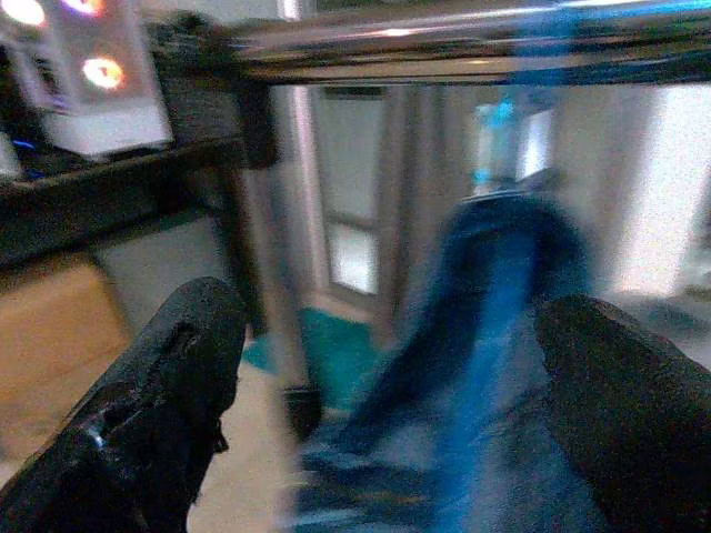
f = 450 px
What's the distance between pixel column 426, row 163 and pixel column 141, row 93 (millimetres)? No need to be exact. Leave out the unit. 662
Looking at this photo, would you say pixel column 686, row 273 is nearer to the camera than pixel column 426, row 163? Yes
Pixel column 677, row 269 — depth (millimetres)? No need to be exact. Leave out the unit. 551
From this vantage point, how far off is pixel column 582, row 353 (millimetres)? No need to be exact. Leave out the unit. 84
